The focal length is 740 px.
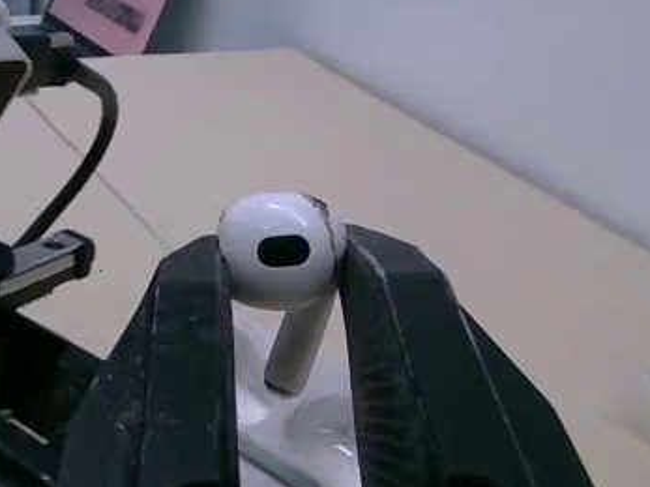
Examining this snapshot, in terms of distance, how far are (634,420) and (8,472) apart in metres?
0.417

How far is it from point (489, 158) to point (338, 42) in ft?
0.809

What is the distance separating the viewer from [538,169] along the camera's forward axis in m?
0.758

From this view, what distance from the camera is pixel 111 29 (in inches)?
44.07

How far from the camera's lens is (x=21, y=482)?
0.127 metres

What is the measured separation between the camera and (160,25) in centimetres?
115.4

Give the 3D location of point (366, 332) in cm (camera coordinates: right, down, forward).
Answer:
(0.4, 1.0, 8.5)

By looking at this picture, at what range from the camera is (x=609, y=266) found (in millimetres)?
637

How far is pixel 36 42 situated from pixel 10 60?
1.13 inches

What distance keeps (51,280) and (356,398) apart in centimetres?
12.3

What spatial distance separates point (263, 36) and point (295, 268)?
0.942 metres

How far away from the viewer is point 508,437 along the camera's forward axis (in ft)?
0.221

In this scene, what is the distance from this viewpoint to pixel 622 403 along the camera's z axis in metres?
0.477

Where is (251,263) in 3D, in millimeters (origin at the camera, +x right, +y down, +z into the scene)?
(-10, 3, 97)

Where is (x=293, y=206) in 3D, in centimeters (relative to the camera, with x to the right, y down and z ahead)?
(-0.4, -0.5, 9.8)

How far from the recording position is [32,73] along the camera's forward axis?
0.167 metres

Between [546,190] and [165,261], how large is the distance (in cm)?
71.3

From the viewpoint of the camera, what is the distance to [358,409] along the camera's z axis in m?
0.085
